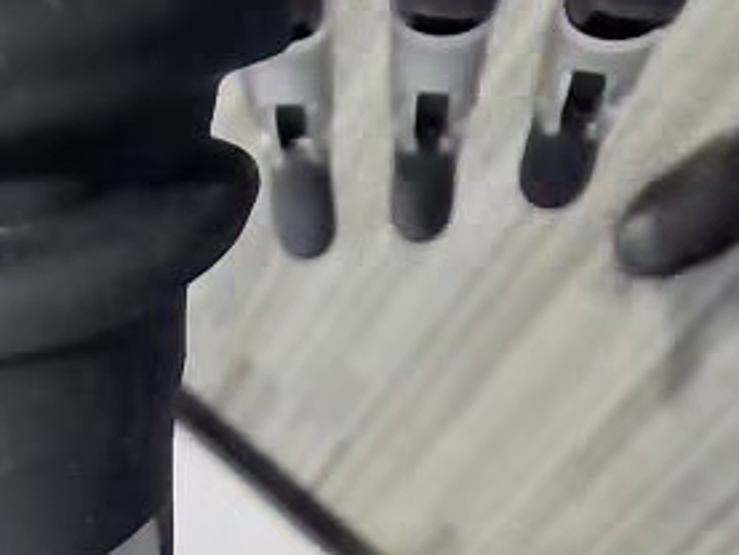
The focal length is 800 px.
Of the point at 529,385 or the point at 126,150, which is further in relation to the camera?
the point at 529,385

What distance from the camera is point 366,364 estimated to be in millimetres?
652

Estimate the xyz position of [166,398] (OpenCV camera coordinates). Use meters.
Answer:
(-0.018, 0.011, 0.068)

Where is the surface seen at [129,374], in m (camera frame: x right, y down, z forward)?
(-0.019, 0.008, 0.062)

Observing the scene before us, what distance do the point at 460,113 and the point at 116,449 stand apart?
0.382 feet

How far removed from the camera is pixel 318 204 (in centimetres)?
17.3

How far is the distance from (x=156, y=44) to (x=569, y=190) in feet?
0.449

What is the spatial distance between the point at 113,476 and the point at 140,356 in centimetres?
1.0

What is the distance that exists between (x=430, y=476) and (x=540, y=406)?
112 millimetres

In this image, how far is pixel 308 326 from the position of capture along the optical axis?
0.671m

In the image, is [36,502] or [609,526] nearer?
[36,502]

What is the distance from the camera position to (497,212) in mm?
592

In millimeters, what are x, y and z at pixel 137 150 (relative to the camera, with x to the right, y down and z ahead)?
(-16, -9, 57)

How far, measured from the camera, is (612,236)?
0.557m

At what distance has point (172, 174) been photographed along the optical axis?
6.2cm

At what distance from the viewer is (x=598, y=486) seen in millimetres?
586

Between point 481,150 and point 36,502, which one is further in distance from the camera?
point 481,150

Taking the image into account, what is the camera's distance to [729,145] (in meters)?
0.512

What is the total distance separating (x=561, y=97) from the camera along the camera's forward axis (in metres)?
0.155
